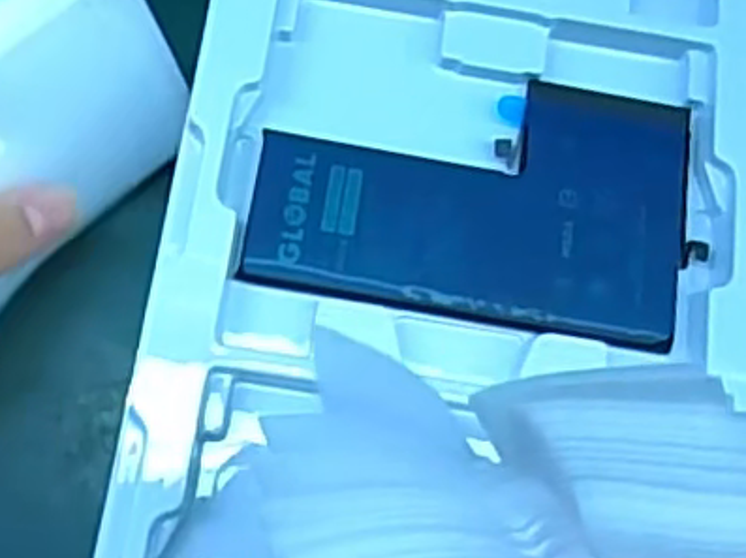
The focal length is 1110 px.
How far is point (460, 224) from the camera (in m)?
0.277
